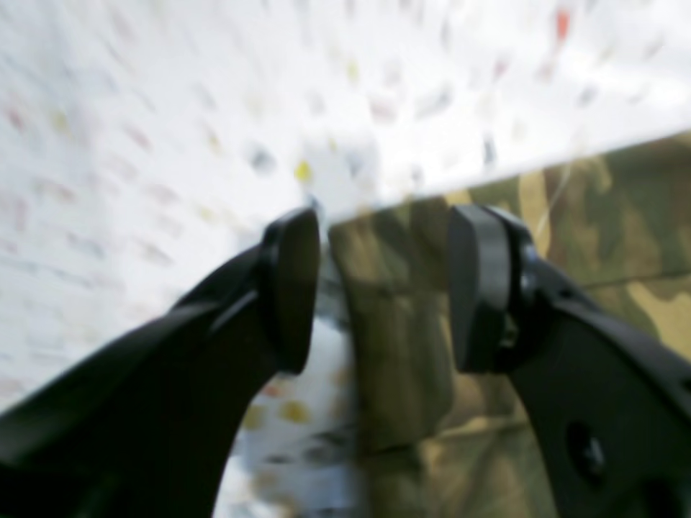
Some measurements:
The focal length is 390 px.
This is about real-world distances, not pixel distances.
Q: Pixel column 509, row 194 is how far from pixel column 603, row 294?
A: 56mm
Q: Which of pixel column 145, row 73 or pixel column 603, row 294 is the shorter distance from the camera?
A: pixel column 603, row 294
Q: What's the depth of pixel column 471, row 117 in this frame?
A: 175mm
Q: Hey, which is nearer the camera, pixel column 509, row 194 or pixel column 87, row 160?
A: pixel column 509, row 194
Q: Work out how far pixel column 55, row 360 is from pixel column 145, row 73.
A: 171mm
